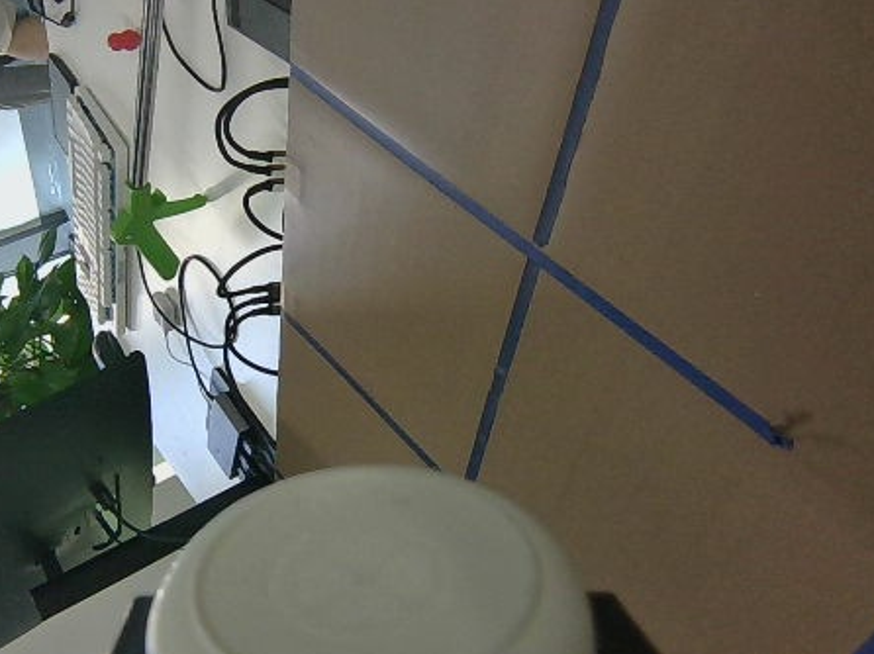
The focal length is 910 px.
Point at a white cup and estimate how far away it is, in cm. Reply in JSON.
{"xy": [367, 621], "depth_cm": 10.9}
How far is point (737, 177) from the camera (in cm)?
38.9
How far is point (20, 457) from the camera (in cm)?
95.7
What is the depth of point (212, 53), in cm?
87.7
